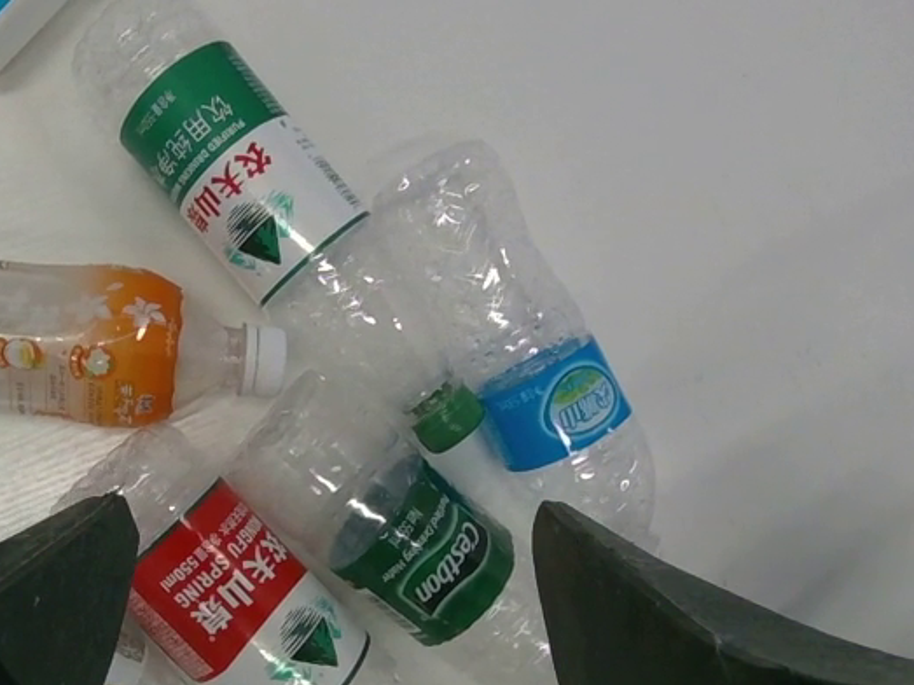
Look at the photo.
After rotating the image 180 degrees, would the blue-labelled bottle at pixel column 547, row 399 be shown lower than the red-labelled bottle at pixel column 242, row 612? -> yes
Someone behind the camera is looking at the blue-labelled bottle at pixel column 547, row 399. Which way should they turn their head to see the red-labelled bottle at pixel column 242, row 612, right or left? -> left
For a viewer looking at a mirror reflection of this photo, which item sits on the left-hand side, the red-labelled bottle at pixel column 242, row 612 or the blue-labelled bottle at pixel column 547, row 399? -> the blue-labelled bottle
